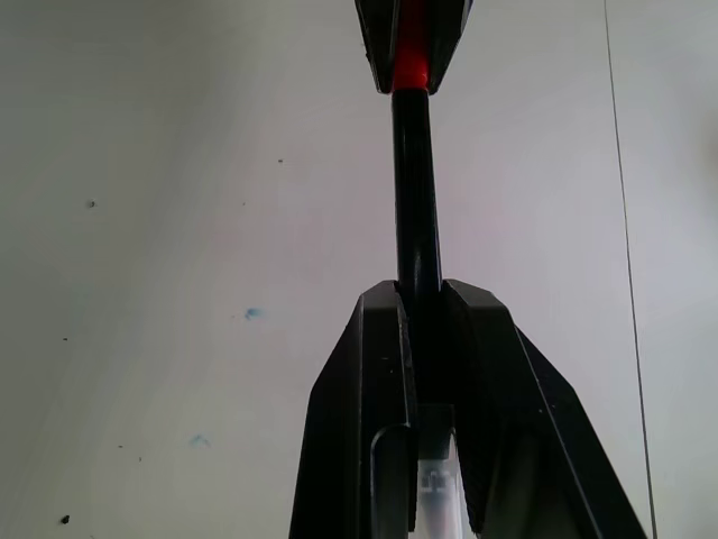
1. What distance separates the point at (266, 276) from the camera?
A. 3.4 inches
B. 2.0 inches
C. 6.0 inches
C
2. How far back from the lens is the point at (255, 225)?
A. 6.1 inches
B. 2.9 inches
A
3. Ranking the point at (190, 518) and the point at (220, 231) by distance from the camera, which comes out farther?
A. the point at (190, 518)
B. the point at (220, 231)
B
4. Report the point-to-point distance between the point at (232, 345) and the point at (246, 328). In inches, please.
0.3 inches
5. distance from camera to the point at (232, 345)?
A. 5.6 inches
B. 8.3 inches
C. 3.8 inches
D. 2.5 inches
A
6. Could you estimate how far the point at (246, 328) is from the camera?
A. 5.7 inches
B. 3.6 inches
C. 2.3 inches
D. 1.4 inches
A
